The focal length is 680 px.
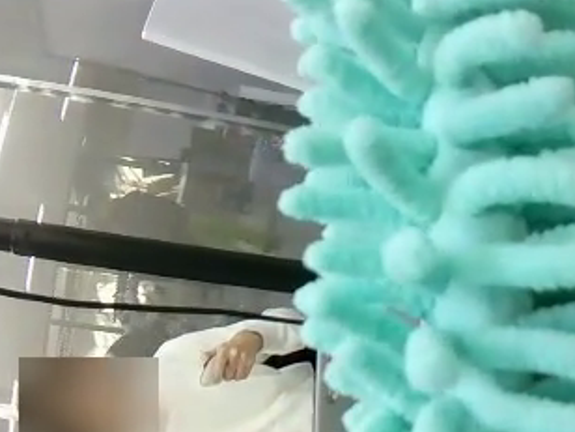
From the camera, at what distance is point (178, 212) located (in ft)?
10.33

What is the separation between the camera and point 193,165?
320.5 centimetres

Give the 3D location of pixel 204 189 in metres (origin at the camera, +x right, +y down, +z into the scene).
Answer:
(-0.394, -0.124, 3.191)

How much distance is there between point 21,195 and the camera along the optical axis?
300.3 centimetres

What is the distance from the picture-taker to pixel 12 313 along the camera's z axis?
9.252 feet

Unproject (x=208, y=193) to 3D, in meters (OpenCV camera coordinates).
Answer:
(-0.376, -0.106, 3.189)

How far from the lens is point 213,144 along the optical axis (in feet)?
10.62

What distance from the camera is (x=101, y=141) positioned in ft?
10.26

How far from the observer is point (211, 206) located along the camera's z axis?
318.1 centimetres

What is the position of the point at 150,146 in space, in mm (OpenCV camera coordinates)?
(-654, -326, 3177)

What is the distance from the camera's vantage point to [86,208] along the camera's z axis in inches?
120.31

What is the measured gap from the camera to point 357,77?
0.10m
